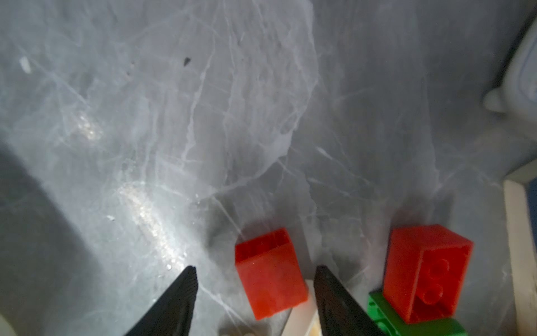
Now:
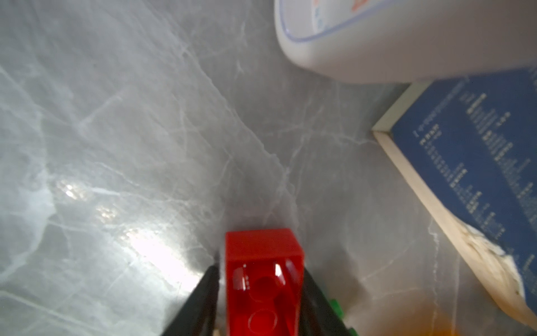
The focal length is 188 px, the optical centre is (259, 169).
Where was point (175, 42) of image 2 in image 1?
[421, 67]
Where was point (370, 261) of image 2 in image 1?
hidden
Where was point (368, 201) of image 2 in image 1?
[476, 230]
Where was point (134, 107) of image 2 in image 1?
[374, 101]
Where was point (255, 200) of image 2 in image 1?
[409, 199]
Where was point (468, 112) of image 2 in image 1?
out of view
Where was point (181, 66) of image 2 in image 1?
[416, 84]
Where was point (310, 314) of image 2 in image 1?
on the gripper
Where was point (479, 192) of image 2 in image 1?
out of view
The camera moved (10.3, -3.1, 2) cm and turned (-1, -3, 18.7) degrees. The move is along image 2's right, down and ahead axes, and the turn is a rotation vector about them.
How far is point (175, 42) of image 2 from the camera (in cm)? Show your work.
Match in image 1: (421, 67)
Lens distortion: small, but non-square pixels can throw off triangulation
Depth ≈ 7.4 cm
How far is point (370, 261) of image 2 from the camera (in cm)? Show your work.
Match in image 1: hidden, so can't triangulate
Depth ≈ 11.2 cm
